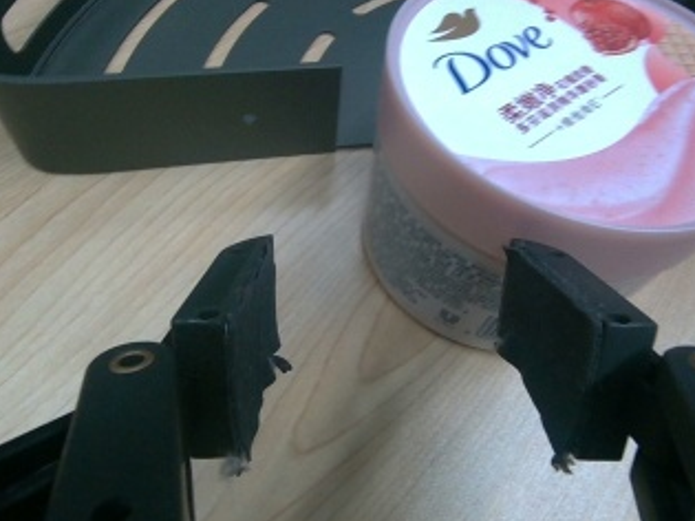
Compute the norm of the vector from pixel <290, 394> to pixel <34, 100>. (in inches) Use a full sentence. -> The direct distance between pixel <290, 394> and pixel <34, 100> works out to 4.7in.
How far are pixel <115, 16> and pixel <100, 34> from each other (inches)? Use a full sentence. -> The actual distance between pixel <115, 16> and pixel <100, 34> is close to 0.6in.
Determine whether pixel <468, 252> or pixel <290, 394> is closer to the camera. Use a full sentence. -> Comparing pixel <468, 252> and pixel <290, 394>, the smaller distance from the camera belongs to pixel <468, 252>.
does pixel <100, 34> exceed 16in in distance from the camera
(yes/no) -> no
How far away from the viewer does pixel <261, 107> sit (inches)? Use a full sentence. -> The camera's distance to pixel <261, 107> comes out to 6.5in.
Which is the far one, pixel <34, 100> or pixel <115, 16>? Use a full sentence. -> From the camera's viewpoint, the farther of pixel <34, 100> and pixel <115, 16> is pixel <115, 16>.
